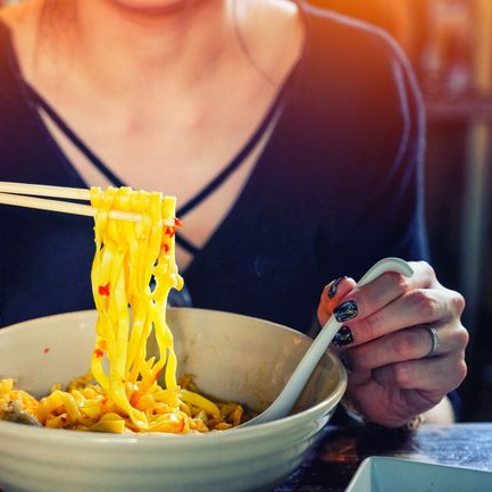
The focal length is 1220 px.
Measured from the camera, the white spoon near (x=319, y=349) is 26 in away.
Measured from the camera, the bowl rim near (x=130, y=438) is 22 in away.
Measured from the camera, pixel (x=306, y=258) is 36 in away.
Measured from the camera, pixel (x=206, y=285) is 36 in away.
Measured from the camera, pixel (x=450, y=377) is 27 in away.
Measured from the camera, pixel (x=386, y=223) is 36 in away.
